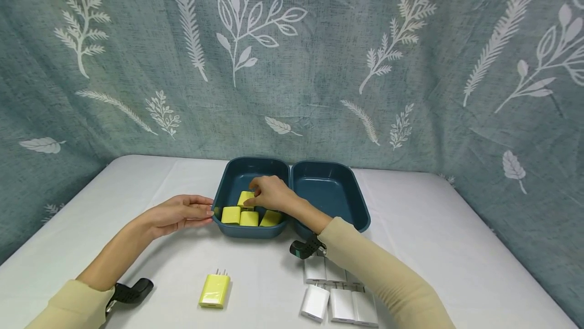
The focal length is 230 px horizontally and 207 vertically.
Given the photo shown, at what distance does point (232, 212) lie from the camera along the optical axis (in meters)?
0.500

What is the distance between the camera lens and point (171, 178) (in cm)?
61.3

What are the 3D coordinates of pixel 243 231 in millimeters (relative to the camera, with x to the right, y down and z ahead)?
(-84, 151, 458)

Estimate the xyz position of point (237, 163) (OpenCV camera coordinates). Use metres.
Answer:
(-0.124, -0.001, 0.586)

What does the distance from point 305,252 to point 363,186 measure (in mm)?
348

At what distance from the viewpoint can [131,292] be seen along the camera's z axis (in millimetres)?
345

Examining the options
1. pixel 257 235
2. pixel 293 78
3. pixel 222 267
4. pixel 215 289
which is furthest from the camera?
pixel 293 78

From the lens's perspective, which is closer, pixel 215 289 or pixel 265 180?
pixel 215 289

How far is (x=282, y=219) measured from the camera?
1.571 ft

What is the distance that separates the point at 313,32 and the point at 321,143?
292 millimetres

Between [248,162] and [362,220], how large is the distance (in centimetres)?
32.0

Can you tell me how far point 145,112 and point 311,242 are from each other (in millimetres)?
538

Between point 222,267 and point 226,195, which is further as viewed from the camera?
point 226,195

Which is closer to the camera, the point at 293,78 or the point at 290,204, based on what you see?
the point at 290,204

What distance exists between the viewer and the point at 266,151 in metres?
0.655

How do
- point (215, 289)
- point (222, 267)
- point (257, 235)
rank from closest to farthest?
point (215, 289)
point (222, 267)
point (257, 235)

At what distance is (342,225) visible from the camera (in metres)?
0.364

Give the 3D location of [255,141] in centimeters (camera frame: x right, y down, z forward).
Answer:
(-8.3, -7.1, 63.7)

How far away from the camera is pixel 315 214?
391 mm

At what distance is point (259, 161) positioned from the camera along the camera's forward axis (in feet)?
2.022

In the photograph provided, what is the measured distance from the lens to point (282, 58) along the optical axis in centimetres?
48.2

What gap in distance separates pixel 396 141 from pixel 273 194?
399 mm

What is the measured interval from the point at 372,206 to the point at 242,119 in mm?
422
